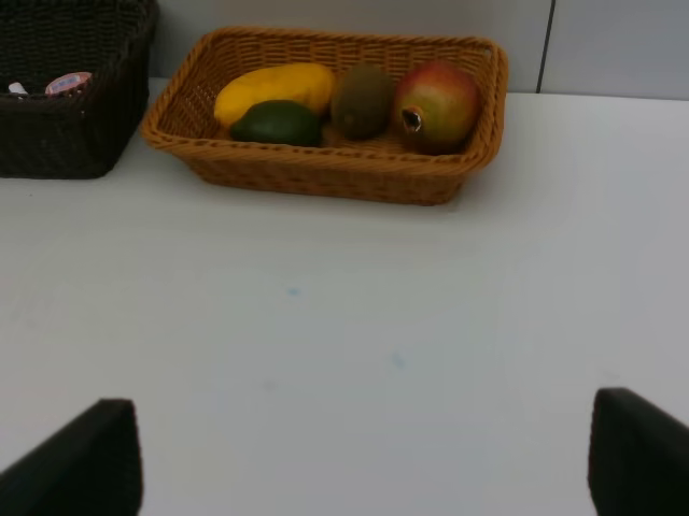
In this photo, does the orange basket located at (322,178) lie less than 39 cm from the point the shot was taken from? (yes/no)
no
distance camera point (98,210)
59.0 cm
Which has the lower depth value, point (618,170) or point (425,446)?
point (425,446)
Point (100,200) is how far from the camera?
59.9 cm
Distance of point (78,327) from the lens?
49.6 cm
